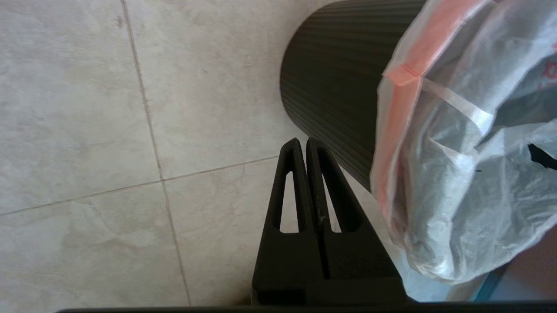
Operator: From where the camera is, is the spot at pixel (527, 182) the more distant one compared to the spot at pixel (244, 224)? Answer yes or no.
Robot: no
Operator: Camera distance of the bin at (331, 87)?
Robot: 27.6 centimetres, roughly.
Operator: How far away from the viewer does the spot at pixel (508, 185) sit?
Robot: 28.5 centimetres, roughly.
